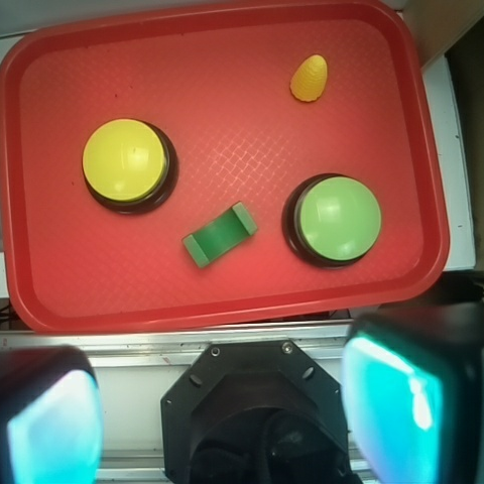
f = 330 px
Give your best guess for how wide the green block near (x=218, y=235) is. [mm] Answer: About 30mm, judging by the image.
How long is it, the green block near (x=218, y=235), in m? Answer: My estimate is 0.061m.
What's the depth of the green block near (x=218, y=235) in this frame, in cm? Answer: The camera is 29.5cm from the green block near (x=218, y=235).
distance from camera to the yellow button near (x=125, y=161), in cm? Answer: It's about 27.9cm away.
